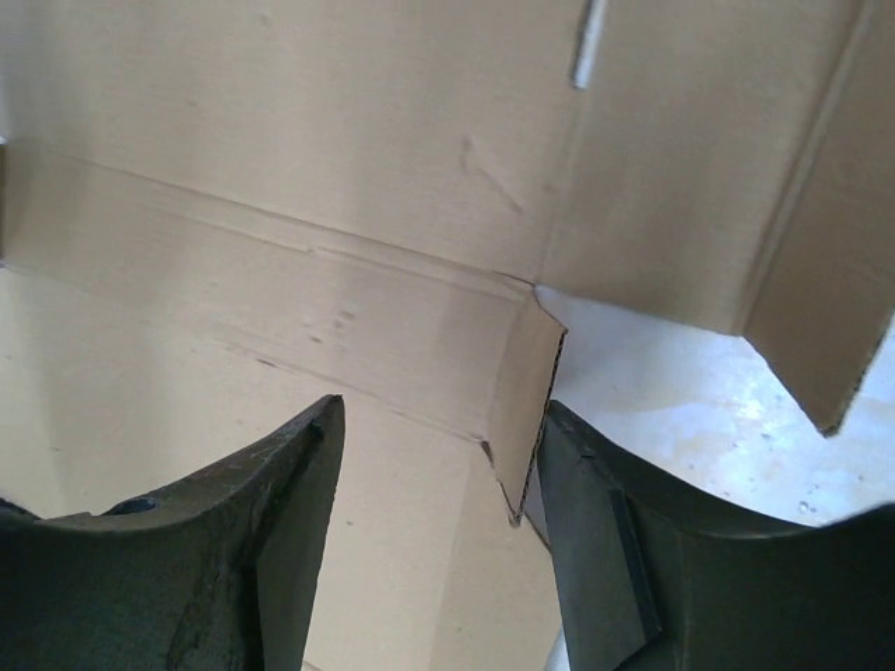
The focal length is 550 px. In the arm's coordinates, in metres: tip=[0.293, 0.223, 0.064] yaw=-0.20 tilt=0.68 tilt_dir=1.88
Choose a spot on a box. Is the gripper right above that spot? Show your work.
Box: at (277, 203)
Spot straight below the gripper: (488, 358)
Gap right in the image ≈ -0.085 m
Gap up in the image ≈ 0.052 m
Image right, in the arm's axes = (cos(yaw), sin(yaw)) = (cos(-0.20), sin(-0.20)) = (0.980, -0.199)
Image up, in the arm's axes = (-sin(yaw), cos(yaw)) = (0.199, 0.980)
Move = gap right · image right + gap up · image up = -0.085 · (0.980, -0.199) + 0.052 · (0.199, 0.980) = (-0.073, 0.068) m
Target = tip + move = (0.293, 0.223) + (-0.073, 0.068) = (0.220, 0.291) m
Length of the move = √((-0.073)² + 0.068²) = 0.100 m
Lined up (within 0.02 m)? 0.100 ≥ 0.02, so no
